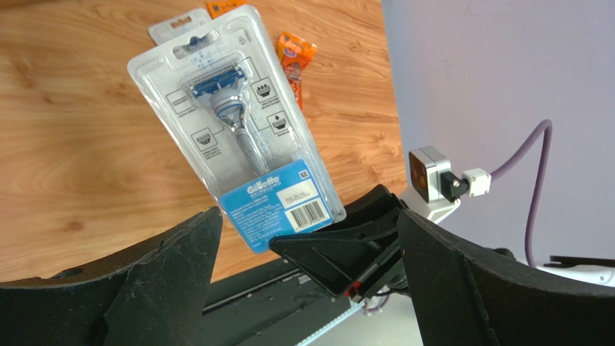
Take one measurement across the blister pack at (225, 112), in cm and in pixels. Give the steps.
Actual span ~ 17.2 cm
Endpoints: (188, 32), (282, 234)
Apparent span = sqrt((282 - 188)**2 + (234 - 32)**2) = 223 px
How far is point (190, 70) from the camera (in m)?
0.214
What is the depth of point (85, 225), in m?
0.351
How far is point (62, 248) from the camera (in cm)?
33.4
